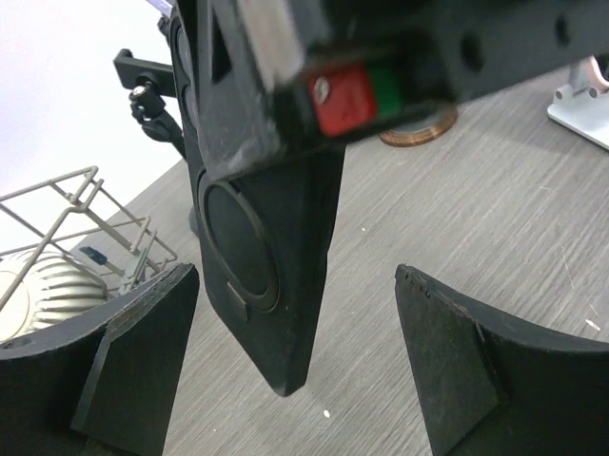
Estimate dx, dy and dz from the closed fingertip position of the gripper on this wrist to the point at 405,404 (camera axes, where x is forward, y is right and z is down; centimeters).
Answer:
(10.0, 7.1, 9.9)

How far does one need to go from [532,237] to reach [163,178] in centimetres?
54.6

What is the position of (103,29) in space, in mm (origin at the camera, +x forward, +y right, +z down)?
(545, -298, -296)

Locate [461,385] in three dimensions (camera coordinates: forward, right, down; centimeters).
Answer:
(9.2, 3.9, 3.9)

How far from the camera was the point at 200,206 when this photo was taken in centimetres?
14.8

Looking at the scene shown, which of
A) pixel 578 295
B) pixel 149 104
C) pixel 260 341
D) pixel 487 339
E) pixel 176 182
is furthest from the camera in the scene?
pixel 176 182

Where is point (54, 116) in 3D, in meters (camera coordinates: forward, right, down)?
(0.552, -0.374, -0.170)

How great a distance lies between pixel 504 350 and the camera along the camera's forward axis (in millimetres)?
73

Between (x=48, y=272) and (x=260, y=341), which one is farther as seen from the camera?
(x=48, y=272)

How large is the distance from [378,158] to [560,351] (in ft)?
1.261

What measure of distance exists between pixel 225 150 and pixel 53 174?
61.6 centimetres

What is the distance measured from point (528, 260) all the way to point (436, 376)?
213 millimetres

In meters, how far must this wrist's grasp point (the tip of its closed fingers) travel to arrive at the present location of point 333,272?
0.202

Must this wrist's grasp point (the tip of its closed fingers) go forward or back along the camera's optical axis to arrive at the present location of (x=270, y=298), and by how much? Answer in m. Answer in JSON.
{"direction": "back", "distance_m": 0.021}

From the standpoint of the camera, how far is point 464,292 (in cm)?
28.3

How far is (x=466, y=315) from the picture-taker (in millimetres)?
93

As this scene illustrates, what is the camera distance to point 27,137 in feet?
1.779

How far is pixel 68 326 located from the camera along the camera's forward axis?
8.6 centimetres

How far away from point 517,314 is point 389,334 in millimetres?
90

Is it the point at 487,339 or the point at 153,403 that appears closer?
the point at 487,339

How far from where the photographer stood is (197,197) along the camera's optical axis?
148mm

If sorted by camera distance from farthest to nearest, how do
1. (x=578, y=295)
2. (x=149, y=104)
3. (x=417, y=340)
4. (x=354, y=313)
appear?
(x=149, y=104) > (x=354, y=313) > (x=578, y=295) > (x=417, y=340)

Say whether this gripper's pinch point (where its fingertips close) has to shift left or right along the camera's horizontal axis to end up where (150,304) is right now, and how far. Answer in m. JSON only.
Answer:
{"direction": "left", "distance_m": 0.040}

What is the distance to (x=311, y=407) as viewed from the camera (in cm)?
27.5

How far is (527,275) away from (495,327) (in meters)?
0.221

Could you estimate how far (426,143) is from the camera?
0.411m

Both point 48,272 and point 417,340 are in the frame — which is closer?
point 417,340
